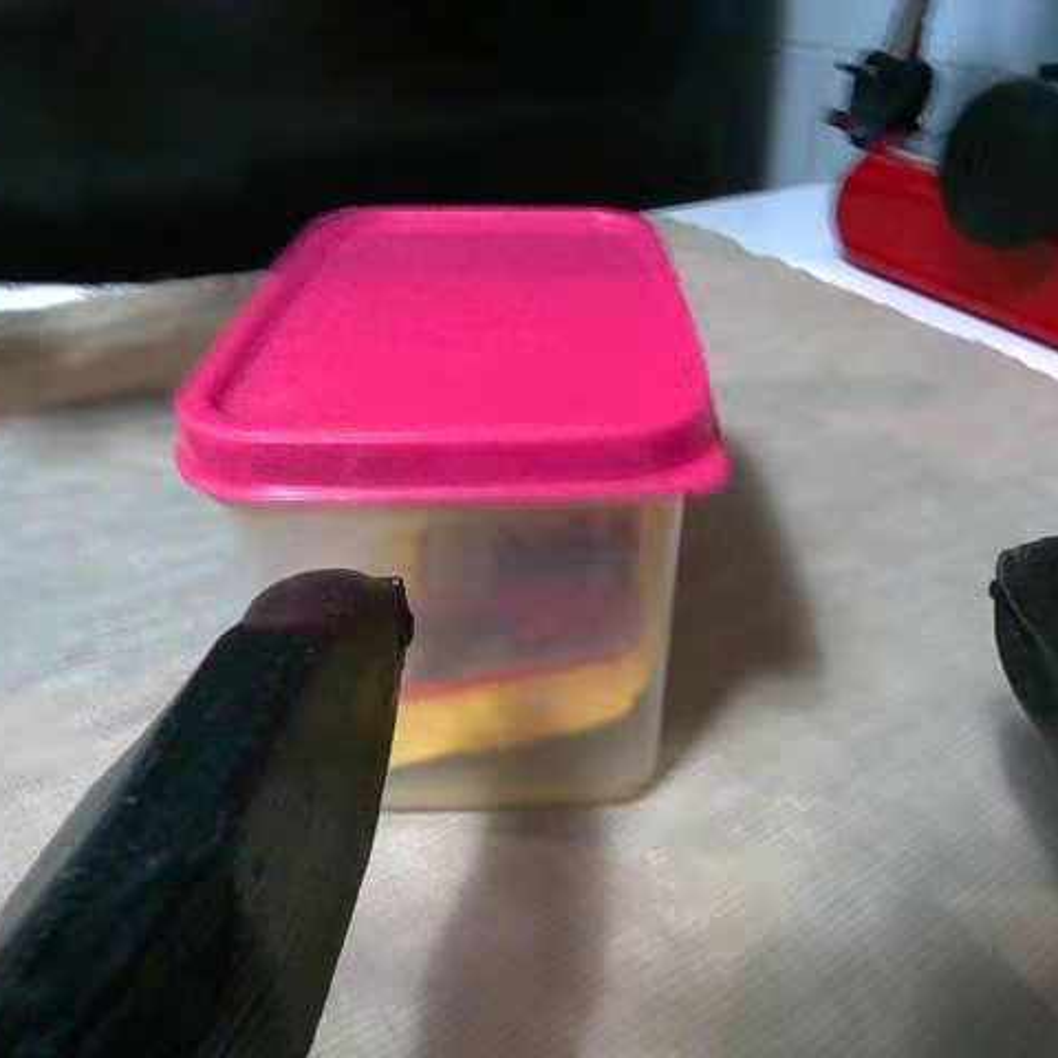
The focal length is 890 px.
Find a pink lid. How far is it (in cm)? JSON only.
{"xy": [422, 353], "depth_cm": 12.7}
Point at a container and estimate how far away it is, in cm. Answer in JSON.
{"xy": [455, 402], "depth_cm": 11.4}
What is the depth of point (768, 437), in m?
0.228
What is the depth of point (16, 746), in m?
0.134
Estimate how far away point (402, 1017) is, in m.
0.103
